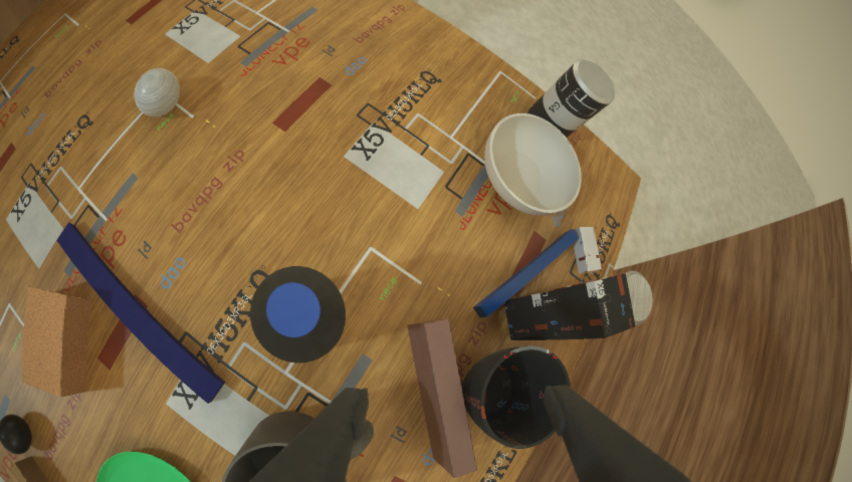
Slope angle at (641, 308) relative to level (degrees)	0
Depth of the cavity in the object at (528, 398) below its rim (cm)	8.2
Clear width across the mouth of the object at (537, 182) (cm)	12.2
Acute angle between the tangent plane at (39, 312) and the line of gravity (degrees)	90
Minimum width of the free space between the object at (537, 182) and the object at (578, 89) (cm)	0.9
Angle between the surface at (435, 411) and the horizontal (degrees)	90
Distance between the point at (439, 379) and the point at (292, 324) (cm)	16.6
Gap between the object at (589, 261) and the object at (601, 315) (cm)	8.1
